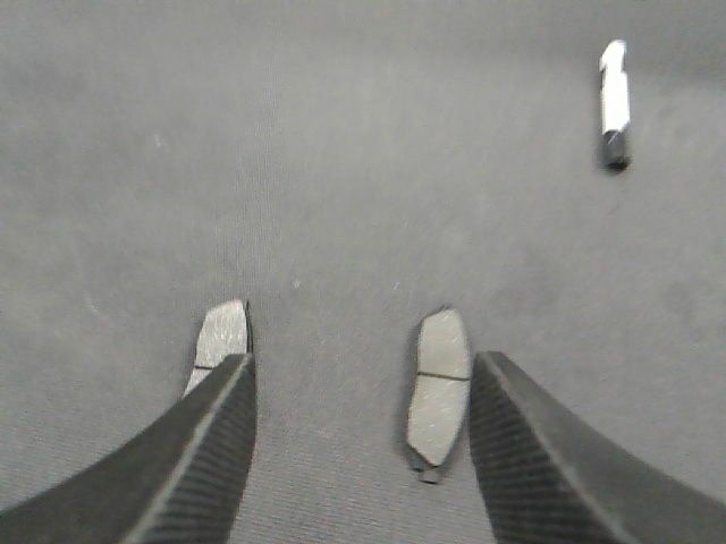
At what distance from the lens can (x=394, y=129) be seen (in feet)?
1.59

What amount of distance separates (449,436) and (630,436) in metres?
0.12

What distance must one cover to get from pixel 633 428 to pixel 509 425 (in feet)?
1.02

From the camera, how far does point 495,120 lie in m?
0.49

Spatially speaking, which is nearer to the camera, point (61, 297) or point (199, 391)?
point (199, 391)

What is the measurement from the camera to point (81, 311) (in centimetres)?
39.2

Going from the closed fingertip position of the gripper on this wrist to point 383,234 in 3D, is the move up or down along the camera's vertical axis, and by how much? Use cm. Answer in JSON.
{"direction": "up", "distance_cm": 4.6}

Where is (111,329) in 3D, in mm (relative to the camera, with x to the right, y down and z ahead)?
(-169, 50, 385)

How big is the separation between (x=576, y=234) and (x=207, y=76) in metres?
0.35

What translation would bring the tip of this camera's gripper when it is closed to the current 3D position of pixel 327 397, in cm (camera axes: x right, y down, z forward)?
(-2.2, 6.2, 24.3)

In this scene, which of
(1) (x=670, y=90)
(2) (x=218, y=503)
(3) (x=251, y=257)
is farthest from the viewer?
(1) (x=670, y=90)

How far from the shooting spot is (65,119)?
0.48 metres

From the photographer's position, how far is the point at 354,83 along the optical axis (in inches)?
20.14

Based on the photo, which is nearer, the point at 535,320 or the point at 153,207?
the point at 535,320

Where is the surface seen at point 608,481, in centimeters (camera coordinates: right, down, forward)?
(3.1, 2.9, 7.2)

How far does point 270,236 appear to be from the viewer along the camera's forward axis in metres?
0.42

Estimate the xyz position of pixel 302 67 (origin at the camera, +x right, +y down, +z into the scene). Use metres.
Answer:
(-0.054, -0.174, 0.520)

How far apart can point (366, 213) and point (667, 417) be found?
0.808 feet

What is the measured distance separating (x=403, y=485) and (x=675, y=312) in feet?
0.75

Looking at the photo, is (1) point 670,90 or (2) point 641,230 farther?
(1) point 670,90

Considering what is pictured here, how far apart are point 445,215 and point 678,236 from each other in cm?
17.7

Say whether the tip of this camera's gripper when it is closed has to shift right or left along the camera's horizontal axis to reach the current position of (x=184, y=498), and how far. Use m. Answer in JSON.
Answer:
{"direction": "left", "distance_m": 0.024}

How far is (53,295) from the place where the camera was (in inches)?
15.65

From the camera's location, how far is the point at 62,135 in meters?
0.47

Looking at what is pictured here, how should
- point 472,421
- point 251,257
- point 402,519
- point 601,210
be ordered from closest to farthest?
point 472,421 < point 402,519 < point 251,257 < point 601,210

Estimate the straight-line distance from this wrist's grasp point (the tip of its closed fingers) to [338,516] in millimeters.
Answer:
242

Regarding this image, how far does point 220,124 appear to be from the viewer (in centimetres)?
48.2
